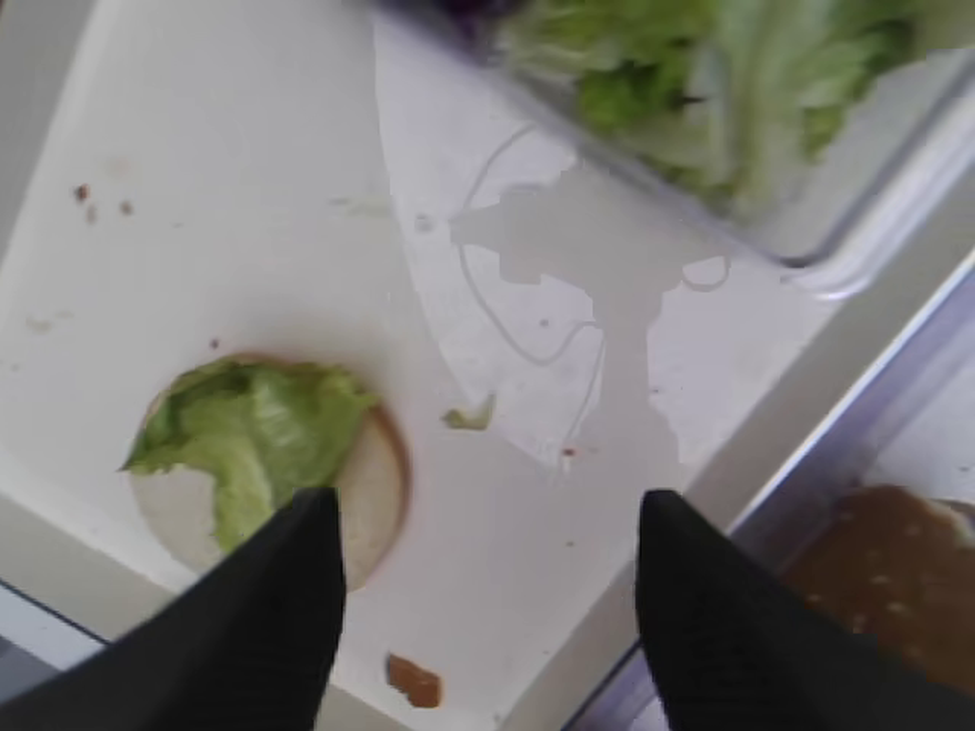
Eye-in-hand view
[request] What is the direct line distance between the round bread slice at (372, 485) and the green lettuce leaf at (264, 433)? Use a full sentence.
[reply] The round bread slice at (372, 485) and the green lettuce leaf at (264, 433) are 1.8 inches apart.
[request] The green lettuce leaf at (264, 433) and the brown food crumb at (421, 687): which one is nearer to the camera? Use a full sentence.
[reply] Comparing the green lettuce leaf at (264, 433) and the brown food crumb at (421, 687), the smaller distance from the camera belongs to the green lettuce leaf.
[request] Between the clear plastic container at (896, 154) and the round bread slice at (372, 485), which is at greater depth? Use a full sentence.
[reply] Checking the clear plastic container at (896, 154) against the round bread slice at (372, 485), the farther from the camera turns out to be the round bread slice.
